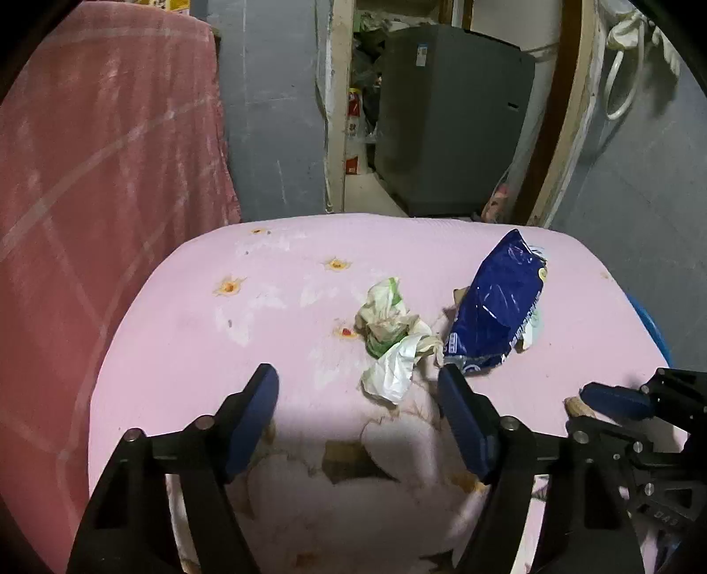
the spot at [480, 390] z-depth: 13 centimetres
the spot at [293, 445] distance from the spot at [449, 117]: 107 centimetres
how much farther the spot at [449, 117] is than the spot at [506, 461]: 74 centimetres
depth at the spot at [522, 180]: 82 centimetres
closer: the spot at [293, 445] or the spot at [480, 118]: the spot at [293, 445]
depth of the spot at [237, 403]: 8 centimetres
